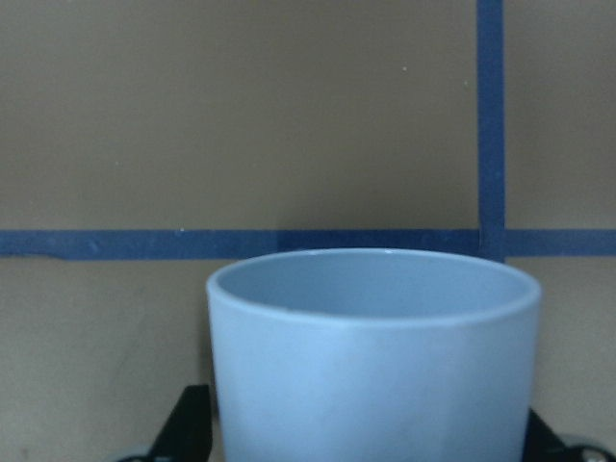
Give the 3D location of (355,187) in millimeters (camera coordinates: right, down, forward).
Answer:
(16, -16, 156)

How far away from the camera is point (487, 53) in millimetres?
161

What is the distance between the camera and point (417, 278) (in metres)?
0.15

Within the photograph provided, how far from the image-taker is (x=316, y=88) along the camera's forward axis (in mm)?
155

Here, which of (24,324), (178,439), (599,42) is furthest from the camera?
(599,42)

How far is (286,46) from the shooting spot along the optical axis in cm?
15.4

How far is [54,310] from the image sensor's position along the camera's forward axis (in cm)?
14.6

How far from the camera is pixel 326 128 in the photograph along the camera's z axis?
0.15 m

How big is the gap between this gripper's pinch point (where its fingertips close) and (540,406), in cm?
7.3

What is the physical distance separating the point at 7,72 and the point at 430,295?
15.7cm

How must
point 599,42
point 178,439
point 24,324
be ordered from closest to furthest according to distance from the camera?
1. point 178,439
2. point 24,324
3. point 599,42

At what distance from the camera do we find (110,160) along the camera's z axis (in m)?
0.15

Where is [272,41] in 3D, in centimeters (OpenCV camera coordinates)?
(-1.2, -6.5, 15.3)

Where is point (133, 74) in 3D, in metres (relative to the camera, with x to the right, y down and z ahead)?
(-0.059, -0.053, 0.148)

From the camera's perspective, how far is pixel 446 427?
3.99 inches

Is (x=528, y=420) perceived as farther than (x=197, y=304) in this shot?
No

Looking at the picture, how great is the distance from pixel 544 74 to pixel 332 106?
0.08 meters

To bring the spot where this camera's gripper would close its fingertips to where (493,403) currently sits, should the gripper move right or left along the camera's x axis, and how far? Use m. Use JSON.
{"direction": "right", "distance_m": 0.034}

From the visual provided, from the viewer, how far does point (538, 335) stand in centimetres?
16.3

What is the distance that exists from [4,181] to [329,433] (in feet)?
0.42

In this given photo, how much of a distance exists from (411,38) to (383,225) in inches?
2.65

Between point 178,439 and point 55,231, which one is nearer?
point 178,439

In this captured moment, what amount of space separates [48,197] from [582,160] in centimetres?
18.8

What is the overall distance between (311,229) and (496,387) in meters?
0.07

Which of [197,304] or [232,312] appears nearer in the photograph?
[232,312]

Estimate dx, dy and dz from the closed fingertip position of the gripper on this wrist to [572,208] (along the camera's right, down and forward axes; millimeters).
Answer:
(85, -67, 4)
